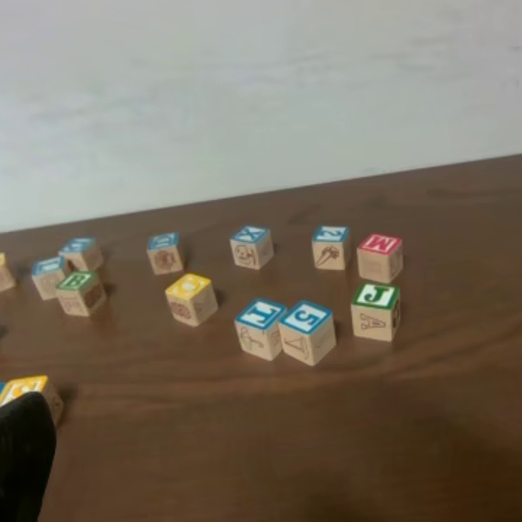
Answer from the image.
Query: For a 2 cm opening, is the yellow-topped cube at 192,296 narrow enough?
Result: no
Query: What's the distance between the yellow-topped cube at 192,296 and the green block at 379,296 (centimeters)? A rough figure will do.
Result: around 15 cm
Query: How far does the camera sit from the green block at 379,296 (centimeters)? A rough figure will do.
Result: around 34 cm
